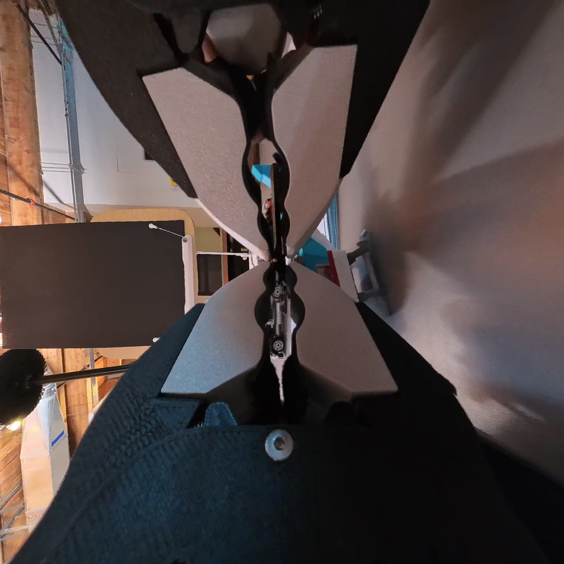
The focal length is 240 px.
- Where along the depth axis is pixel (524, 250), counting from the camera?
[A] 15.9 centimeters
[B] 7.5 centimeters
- B
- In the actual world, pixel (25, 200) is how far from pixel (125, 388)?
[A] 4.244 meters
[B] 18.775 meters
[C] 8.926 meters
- A
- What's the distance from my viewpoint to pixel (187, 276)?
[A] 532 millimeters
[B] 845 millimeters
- A
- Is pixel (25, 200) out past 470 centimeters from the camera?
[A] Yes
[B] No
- B
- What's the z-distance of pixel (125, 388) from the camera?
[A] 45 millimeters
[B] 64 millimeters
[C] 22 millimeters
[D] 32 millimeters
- B
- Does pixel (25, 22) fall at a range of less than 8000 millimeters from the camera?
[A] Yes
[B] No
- A
